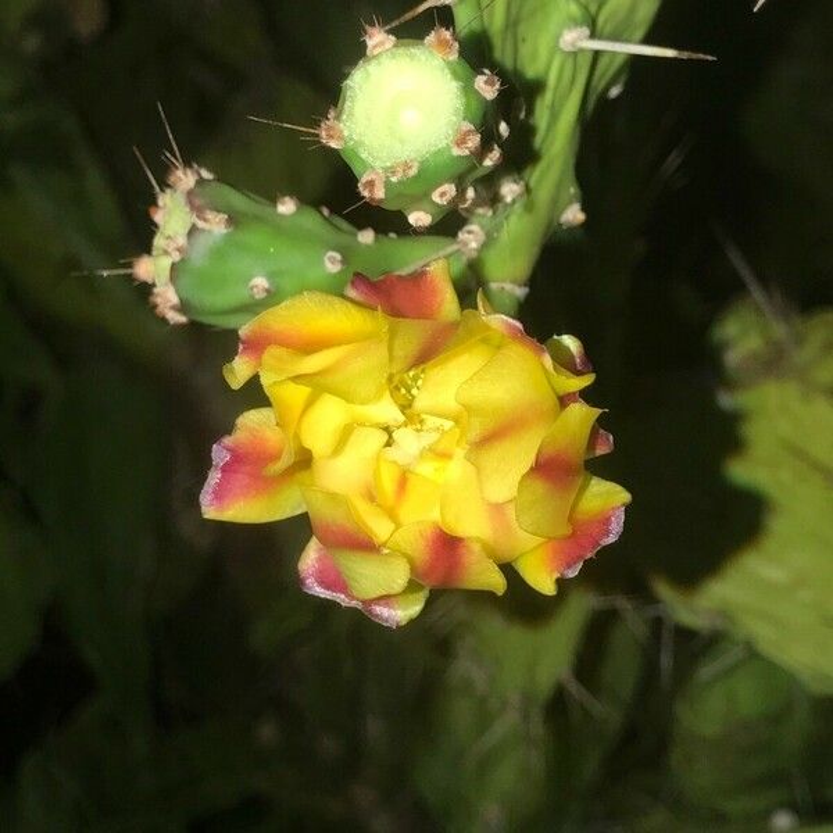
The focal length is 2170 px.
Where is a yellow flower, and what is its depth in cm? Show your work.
Location: (417, 444)
Endpoints: (229, 382), (625, 503)
Span in the image = √((625 − 229)² + (503 − 382)²) = 414 px
Actual span ≈ 5.6 cm
Depth = focal length × actual span / span in the image = 2170 × 5.6 / 414 = 29.4 cm
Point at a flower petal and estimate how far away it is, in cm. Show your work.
Location: (301, 331)
Endpoints: (224, 368), (375, 311)
Span in the image = √((375 − 224)² + (368 − 311)²) = 161 px
Actual span ≈ 2.2 cm
Depth = focal length × actual span / span in the image = 2170 × 2.2 / 161 = 29.7 cm
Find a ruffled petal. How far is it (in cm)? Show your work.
Location: (507, 418)
Endpoints: (494, 501), (517, 345)
Span in the image = √((517 − 494)² + (501 − 345)²) = 158 px
Actual span ≈ 2.1 cm
Depth = focal length × actual span / span in the image = 2170 × 2.1 / 158 = 28.8 cm
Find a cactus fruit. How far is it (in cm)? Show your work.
Location: (256, 251)
Endpoints: (139, 257), (461, 249)
Span in the image = √((461 − 139)² + (257 − 249)²) = 322 px
Actual span ≈ 4.7 cm
Depth = focal length × actual span / span in the image = 2170 × 4.7 / 322 = 31.7 cm
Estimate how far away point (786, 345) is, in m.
0.425
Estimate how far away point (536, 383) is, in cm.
28.9
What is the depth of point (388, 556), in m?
0.290
